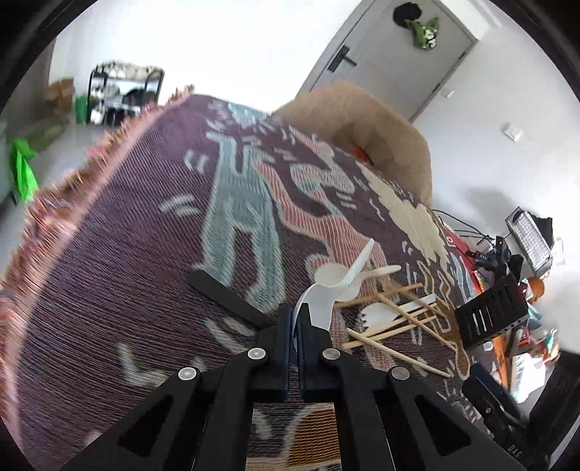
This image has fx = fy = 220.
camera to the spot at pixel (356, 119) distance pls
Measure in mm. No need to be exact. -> 587
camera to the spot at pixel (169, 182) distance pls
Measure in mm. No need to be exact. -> 172
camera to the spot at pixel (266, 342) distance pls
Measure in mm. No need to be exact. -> 88
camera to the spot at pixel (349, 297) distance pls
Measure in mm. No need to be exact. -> 186
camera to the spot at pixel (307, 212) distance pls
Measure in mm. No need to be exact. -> 238
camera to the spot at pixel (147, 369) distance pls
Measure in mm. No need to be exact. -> 91
